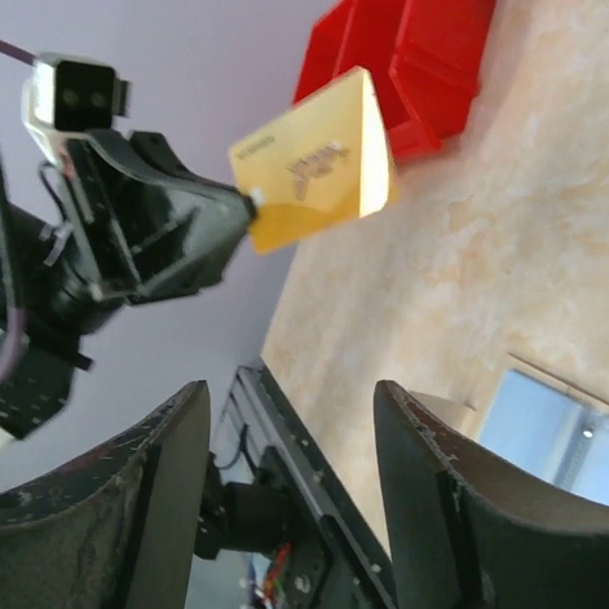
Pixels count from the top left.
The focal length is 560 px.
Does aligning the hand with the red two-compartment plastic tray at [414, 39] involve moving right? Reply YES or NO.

YES

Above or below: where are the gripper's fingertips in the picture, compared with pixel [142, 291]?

below

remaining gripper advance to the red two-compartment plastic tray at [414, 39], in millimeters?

336

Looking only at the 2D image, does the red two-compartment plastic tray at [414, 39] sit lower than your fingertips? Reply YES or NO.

NO

